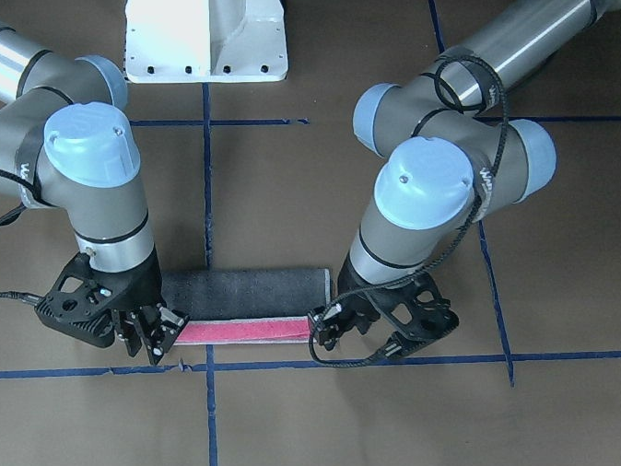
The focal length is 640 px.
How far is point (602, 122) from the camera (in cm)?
102.8
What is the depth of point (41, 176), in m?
0.564
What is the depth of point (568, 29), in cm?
71.7
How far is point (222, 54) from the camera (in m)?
1.029
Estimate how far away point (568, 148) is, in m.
1.009
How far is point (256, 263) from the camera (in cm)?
89.6
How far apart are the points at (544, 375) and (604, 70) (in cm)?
57.4
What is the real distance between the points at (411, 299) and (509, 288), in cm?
31.4
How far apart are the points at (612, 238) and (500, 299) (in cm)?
21.3
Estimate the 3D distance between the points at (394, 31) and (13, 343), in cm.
80.2
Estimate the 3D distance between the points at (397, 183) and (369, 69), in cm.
59.0
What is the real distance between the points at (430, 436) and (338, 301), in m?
0.234
